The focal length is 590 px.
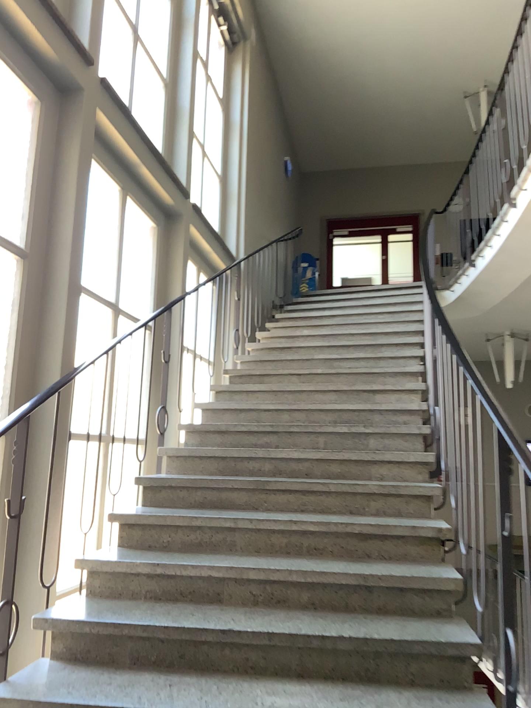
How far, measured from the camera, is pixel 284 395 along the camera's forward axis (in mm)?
4375

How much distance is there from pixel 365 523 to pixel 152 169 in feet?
9.09

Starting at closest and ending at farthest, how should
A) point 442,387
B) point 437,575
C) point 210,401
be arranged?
point 437,575 → point 442,387 → point 210,401

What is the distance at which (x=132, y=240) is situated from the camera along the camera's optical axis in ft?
14.3

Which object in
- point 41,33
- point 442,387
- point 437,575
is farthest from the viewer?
point 442,387

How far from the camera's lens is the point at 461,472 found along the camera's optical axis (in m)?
2.77

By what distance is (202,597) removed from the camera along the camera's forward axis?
2418 mm

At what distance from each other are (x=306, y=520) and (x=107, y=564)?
2.98ft

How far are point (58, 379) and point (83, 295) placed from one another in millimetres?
965

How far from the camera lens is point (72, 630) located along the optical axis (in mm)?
2166

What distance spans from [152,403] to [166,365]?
25cm

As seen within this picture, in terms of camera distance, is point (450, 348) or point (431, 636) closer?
point (431, 636)

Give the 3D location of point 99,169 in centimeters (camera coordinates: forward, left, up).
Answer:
(377, 105, 113)

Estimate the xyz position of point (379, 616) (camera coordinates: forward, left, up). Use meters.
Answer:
(2.28, -0.44, -1.04)

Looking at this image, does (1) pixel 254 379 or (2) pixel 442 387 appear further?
(1) pixel 254 379

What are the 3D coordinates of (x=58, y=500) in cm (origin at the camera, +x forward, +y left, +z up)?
(277, 97, -72)

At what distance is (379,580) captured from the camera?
7.84ft

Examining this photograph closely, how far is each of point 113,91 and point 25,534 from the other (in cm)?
267

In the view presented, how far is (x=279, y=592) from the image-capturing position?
2396 millimetres

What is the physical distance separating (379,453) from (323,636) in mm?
1551

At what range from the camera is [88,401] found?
3383 mm

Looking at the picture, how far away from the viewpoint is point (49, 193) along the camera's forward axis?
9.96ft
